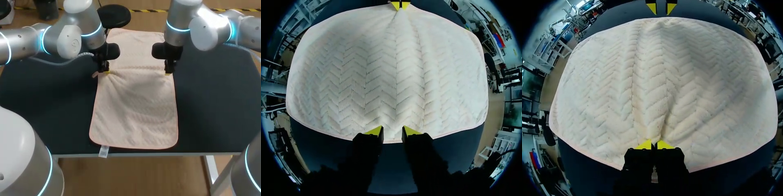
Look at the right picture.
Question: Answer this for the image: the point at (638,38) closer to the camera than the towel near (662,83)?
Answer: no

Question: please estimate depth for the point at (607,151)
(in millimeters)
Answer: 111 mm

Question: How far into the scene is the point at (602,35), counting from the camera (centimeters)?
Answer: 19.3 cm

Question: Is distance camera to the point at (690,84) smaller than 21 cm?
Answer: yes

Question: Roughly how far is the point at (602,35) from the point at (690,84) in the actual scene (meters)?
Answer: 0.271 m

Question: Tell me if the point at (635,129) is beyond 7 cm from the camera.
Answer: yes

